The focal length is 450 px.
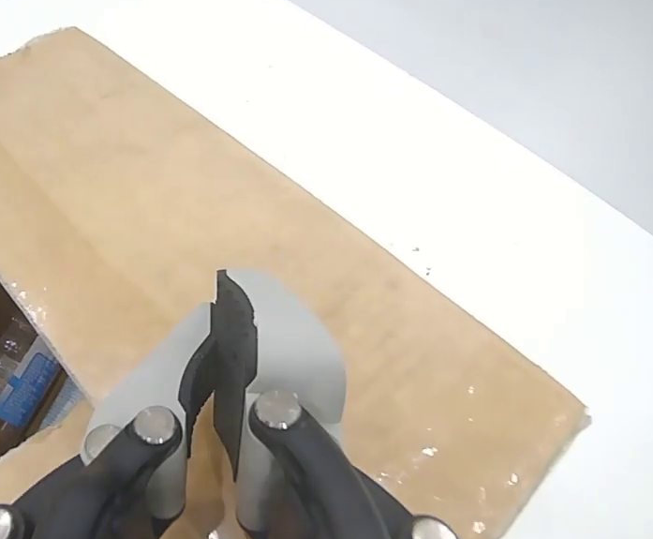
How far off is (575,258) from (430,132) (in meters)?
0.161

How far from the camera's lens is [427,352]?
0.161 m

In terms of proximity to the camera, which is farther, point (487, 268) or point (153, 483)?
point (487, 268)

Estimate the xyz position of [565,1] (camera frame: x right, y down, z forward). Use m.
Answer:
(0.759, -0.859, 1.656)

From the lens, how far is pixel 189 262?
168mm

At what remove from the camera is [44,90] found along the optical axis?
0.700 ft

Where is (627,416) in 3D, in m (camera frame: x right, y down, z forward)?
(0.197, 0.098, 0.330)

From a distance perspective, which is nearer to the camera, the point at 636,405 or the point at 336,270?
the point at 336,270

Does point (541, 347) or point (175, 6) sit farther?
point (175, 6)

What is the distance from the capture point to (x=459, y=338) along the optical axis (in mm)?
166

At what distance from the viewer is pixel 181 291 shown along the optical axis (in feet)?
0.528

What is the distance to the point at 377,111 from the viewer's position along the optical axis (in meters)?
0.455

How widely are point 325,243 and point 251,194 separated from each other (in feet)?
0.126

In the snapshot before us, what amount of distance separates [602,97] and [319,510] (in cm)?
164.1

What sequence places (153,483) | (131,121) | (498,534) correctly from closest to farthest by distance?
(153,483) → (498,534) → (131,121)

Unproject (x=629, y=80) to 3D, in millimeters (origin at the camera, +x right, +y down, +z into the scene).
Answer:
(850, -534, 1481)

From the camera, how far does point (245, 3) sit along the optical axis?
53.3 centimetres

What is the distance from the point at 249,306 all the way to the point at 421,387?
7.5cm

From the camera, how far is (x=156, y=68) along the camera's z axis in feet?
1.549

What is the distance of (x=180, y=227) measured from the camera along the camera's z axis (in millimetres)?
177

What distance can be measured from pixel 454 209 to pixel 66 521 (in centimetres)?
38.3

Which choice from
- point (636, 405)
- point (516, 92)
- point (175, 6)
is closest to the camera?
point (636, 405)

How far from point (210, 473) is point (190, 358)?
0.153 ft
